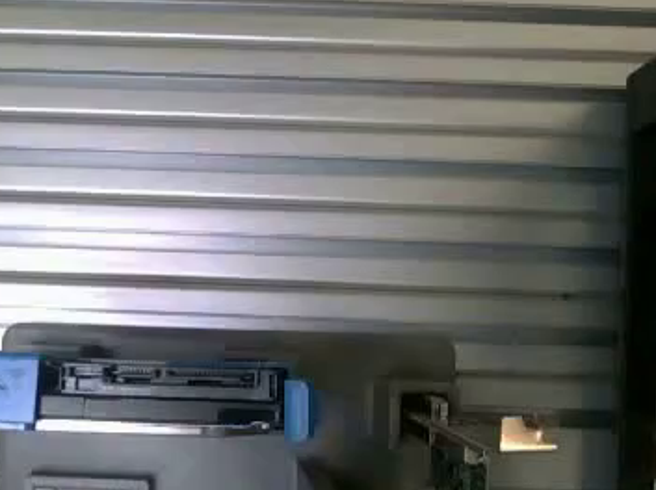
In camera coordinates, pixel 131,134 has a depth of 35.9 cm.
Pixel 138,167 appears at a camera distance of 35.9 cm.
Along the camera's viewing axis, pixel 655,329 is 35.7 cm out.
